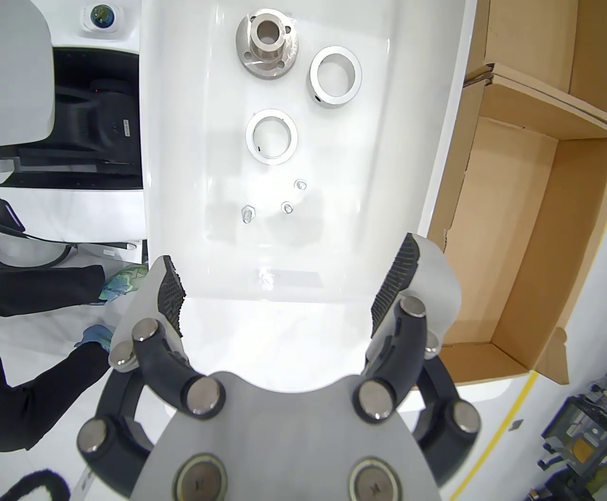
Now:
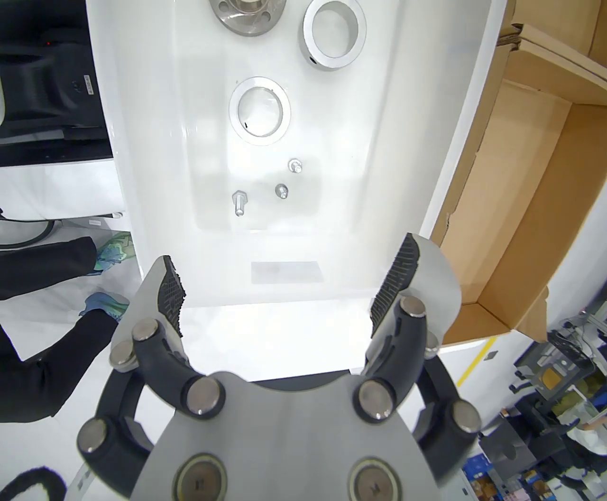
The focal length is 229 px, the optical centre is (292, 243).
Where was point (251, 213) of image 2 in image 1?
[258, 228]
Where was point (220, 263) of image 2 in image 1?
[223, 277]
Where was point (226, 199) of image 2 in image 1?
[236, 214]
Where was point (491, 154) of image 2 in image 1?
[485, 185]
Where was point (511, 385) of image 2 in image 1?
[540, 460]
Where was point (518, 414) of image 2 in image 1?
[549, 495]
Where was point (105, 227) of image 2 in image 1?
[117, 258]
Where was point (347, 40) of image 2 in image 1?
[346, 84]
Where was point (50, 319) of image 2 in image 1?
[46, 349]
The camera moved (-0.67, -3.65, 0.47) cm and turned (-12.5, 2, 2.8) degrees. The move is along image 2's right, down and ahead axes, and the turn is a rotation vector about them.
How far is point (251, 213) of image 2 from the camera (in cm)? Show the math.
In image 1: (258, 228)
Lens distortion: small
Corrected for the turn = (258, 228) rotated by (12.5, -2, -2.8) degrees = (246, 178)
Parallax in y = 178 - 213 = -35 px
Pixels from centre = 178 - 243 = -65 px
Depth = (focal length × move down - pixels from centre × move ahead) / parallax = (229 × (-3.65) - (-65) × 0.47) / (-35) = (-835.85 - (-30.55)) / (-35) = -805.3 / (-35) = 23.0 cm
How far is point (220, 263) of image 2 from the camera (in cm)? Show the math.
In image 1: (223, 277)
Lens distortion: small
Corrected for the turn = (223, 277) rotated by (12.5, -2, -2.8) degrees = (215, 230)
Parallax in y = 230 - 263 = -33 px
Pixels from centre = 230 - 243 = -13 px
Depth = (focal length × move down - pixels from centre × move ahead) / parallax = (229 × (-3.65) - (-13) × 0.47) / (-33) = (-835.85 - (-6.11)) / (-33) = -829.74 / (-33) = 25.1 cm
